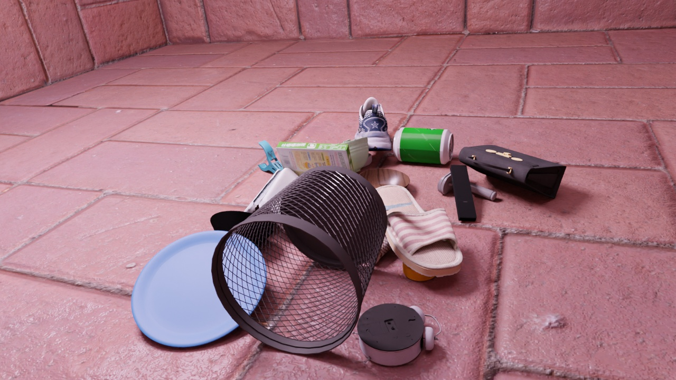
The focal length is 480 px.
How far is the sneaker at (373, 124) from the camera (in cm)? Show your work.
Opposite edges: (370, 97), (381, 150)
Actual size across the line of sight ≈ 14.9 cm
Size in pixels = √((381 - 370)² + (150 - 97)²) = 54 px
Distance = focal length · actual size / size in pixels = 480 · 14.9 / 54 = 132.4 cm
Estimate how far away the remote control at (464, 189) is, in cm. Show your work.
Opposite edges: (457, 164), (468, 221)
Actual size across the line of sight ≈ 12.0 cm
Size in pixels = √((468 - 457)² + (221 - 164)²) = 58 px
Distance = focal length · actual size / size in pixels = 480 · 12.0 / 58 = 99.3 cm
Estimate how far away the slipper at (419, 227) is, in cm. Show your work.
Opposite edges: (399, 185), (432, 277)
Actual size across the line of sight ≈ 17.6 cm
Size in pixels = √((432 - 399)² + (277 - 185)²) = 98 px
Distance = focal length · actual size / size in pixels = 480 · 17.6 / 98 = 86.2 cm
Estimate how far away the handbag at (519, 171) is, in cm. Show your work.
Opposite edges: (460, 150), (560, 183)
Actual size across the line of sight ≈ 22.1 cm
Size in pixels = √((560 - 460)² + (183 - 150)²) = 105 px
Distance = focal length · actual size / size in pixels = 480 · 22.1 / 105 = 101.0 cm
